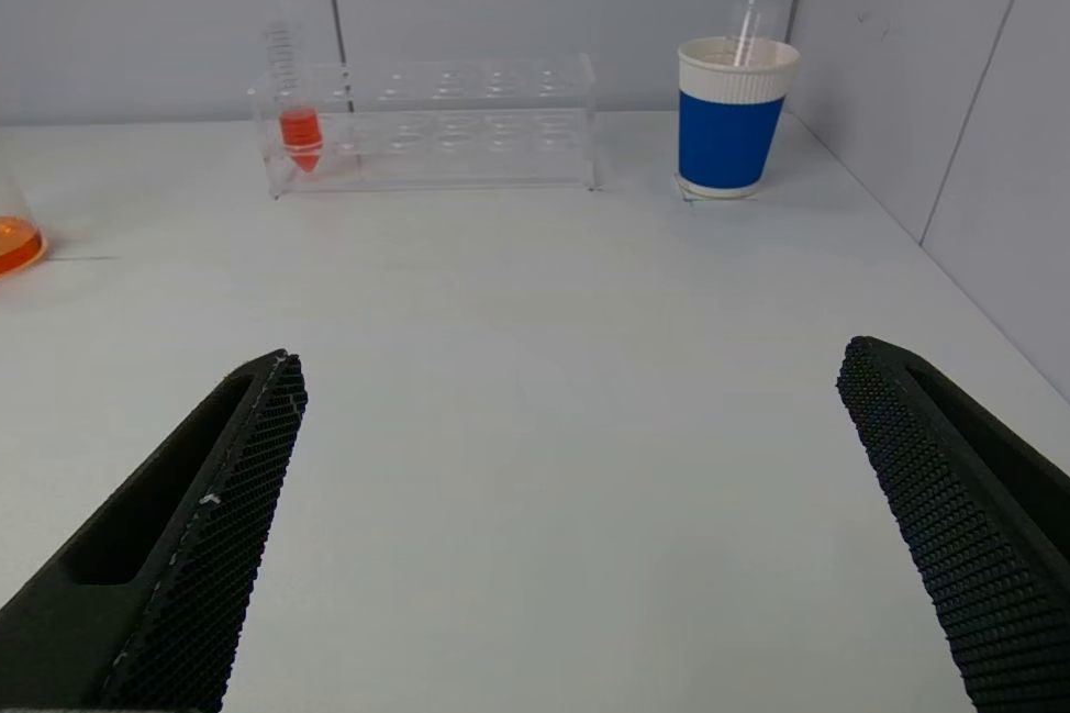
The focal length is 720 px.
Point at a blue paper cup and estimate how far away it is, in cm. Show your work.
Pixel: (728, 93)
Edge pixels: (738, 197), (739, 66)
Size in pixels = √((739 - 738)² + (197 - 66)²) = 131 px
Physical size ≈ 8.8 cm
Distance = focal length × physical size / size in pixels = 720 × 8.8 / 131 = 48.4 cm
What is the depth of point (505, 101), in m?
0.66
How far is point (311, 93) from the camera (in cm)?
64.6
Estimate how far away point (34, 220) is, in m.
0.46
